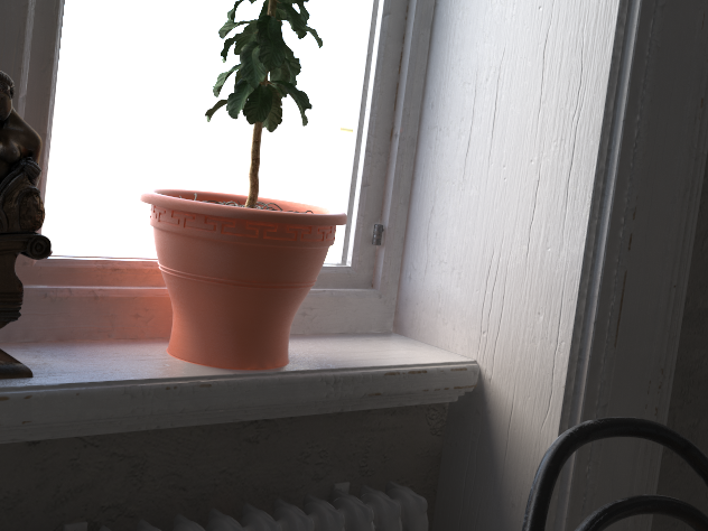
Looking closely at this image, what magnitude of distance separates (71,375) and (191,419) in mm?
160

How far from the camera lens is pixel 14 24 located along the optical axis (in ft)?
3.90

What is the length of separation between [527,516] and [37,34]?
0.82 meters

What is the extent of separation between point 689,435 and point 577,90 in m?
0.61

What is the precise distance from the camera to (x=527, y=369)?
4.65ft

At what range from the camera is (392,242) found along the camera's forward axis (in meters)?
1.62

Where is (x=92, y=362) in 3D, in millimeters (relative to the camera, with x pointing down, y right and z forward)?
(115, -312, 1203)

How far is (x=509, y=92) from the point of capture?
1455 mm

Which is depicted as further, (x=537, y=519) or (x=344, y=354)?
(x=344, y=354)

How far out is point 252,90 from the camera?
1250 millimetres

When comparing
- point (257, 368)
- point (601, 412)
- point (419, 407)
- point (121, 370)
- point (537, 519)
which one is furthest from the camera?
point (419, 407)

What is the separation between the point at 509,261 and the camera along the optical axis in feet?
4.75

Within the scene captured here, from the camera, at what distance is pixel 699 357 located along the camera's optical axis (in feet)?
5.14

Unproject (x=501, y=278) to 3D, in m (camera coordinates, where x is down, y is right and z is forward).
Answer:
(0.02, 0.22, 1.46)

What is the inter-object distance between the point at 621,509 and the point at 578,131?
511 millimetres

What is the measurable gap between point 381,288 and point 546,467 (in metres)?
0.58

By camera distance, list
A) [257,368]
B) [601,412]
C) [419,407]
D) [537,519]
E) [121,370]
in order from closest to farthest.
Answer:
[537,519] < [121,370] < [257,368] < [601,412] < [419,407]

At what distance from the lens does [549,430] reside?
4.54ft

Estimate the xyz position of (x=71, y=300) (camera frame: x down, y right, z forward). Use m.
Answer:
(0.04, -0.36, 1.29)

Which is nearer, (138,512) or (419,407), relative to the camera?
(138,512)

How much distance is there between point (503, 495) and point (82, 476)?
0.60m

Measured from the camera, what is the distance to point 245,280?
3.99ft

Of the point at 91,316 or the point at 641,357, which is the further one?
the point at 641,357
